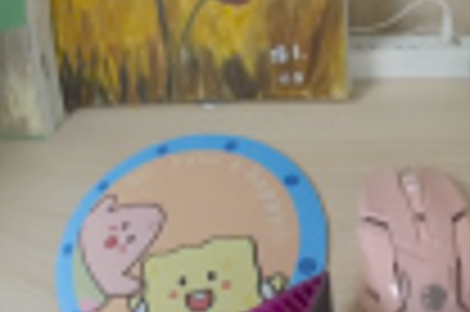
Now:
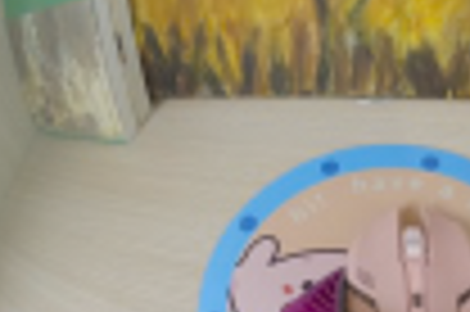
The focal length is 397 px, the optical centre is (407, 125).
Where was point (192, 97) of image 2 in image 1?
[91, 106]
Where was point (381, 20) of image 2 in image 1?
[203, 37]
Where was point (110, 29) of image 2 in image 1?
[38, 50]
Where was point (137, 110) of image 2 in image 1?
[55, 115]
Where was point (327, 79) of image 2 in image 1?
[172, 87]
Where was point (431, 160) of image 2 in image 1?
[232, 144]
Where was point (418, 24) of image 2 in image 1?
[227, 39]
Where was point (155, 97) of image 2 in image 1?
[69, 106]
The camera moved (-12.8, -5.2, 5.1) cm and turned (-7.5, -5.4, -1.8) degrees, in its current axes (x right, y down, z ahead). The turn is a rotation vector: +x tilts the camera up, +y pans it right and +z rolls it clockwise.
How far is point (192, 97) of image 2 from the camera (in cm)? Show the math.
Match in image 1: (91, 106)
Lens distortion: too large to triangulate
Estimated depth: about 29.9 cm
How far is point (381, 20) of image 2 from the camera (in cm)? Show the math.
Match in image 1: (203, 37)
Lens distortion: too large to triangulate
Estimated depth: about 25.8 cm
